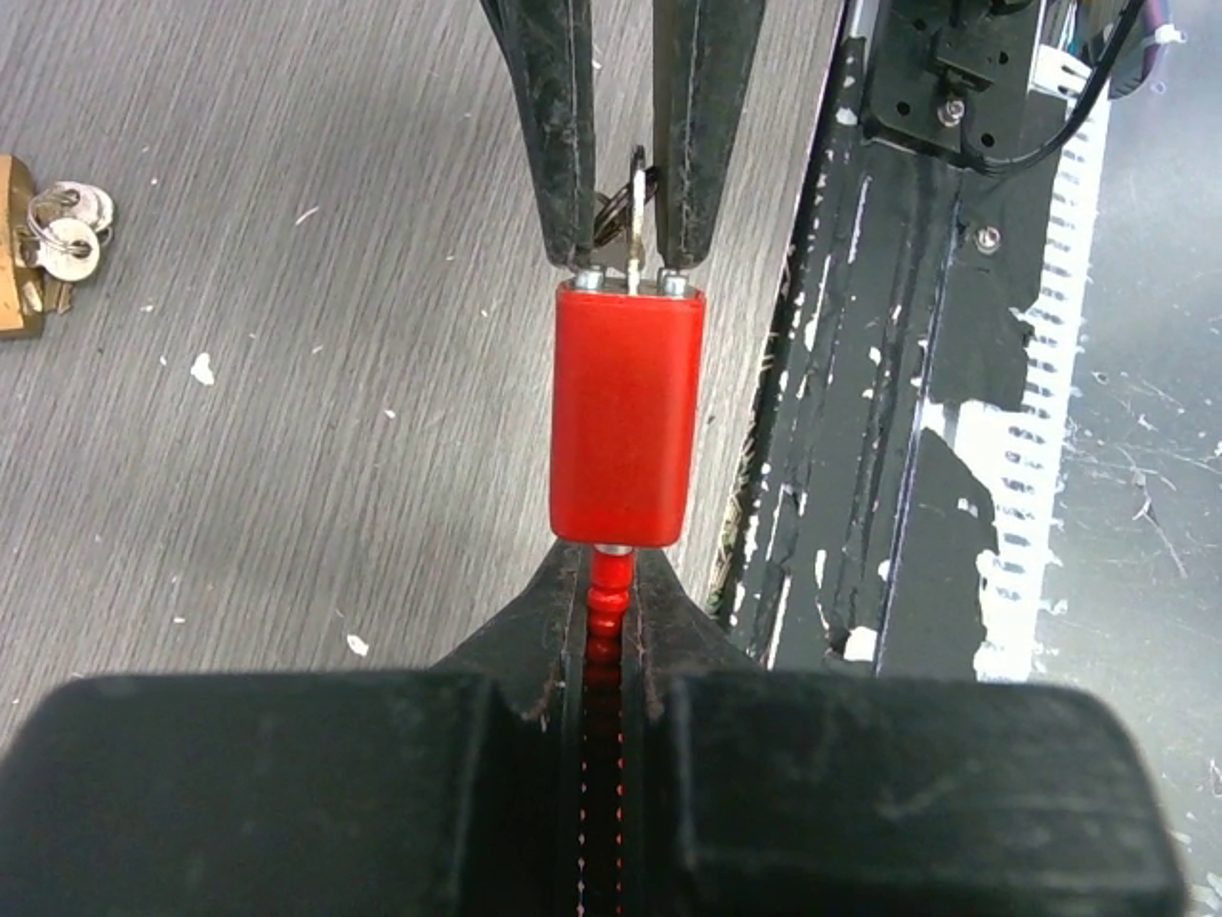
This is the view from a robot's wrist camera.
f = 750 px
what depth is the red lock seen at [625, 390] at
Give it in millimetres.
86 mm or so.
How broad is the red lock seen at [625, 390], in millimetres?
Around 17 mm across.
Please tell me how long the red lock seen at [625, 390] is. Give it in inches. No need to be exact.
It's about 1 in long.
